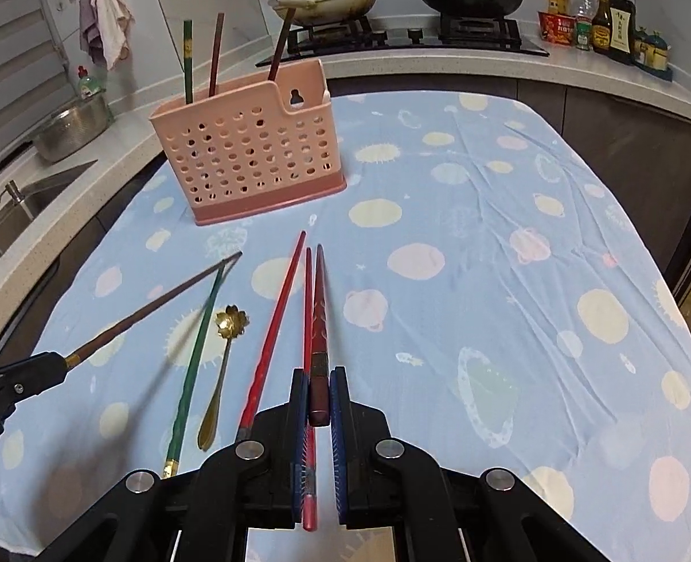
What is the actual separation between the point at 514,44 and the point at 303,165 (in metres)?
0.762

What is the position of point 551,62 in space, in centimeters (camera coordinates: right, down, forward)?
(46.2, -48.1, 57.6)

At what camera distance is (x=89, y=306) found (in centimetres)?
32.6

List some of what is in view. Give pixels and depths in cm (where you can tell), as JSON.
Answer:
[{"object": "holder", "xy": [249, 159], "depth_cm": 34.5}, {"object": "dark red chopstick", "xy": [318, 321]}]

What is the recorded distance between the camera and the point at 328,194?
1.287 feet

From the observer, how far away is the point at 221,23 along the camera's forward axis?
29.7 centimetres

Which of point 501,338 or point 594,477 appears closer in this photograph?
point 594,477

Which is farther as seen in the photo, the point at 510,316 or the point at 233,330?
the point at 233,330

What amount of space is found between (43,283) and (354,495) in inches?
20.43

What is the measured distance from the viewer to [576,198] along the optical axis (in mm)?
336

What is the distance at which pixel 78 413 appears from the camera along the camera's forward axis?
0.231m

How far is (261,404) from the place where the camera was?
0.226m

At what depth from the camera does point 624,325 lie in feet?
0.726

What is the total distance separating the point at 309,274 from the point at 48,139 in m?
0.876

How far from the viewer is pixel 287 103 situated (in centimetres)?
36.3

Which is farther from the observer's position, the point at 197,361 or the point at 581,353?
the point at 197,361

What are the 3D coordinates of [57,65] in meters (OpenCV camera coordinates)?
(-0.916, -0.722, 0.704)

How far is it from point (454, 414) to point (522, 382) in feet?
0.173
